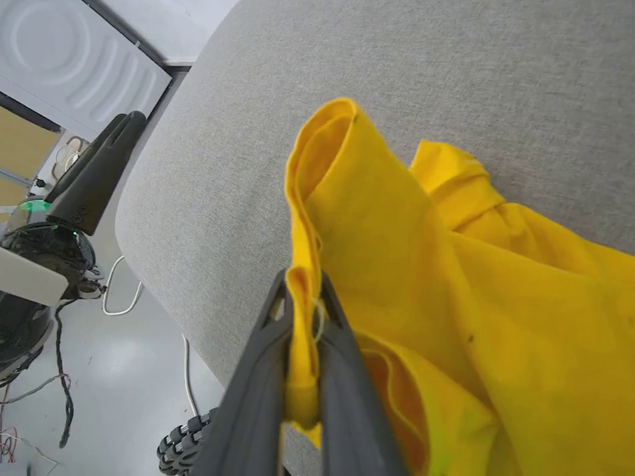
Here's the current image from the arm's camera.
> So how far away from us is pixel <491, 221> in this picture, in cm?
Approximately 15.6 centimetres
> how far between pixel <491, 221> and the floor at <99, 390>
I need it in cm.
Approximately 155.3 centimetres
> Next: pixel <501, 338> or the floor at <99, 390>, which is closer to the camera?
Pixel <501, 338>
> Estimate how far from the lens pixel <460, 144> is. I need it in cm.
Approximately 19.4 centimetres
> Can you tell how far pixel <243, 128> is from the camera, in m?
Approximately 0.330 metres
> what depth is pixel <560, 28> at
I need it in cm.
Approximately 19.0 centimetres
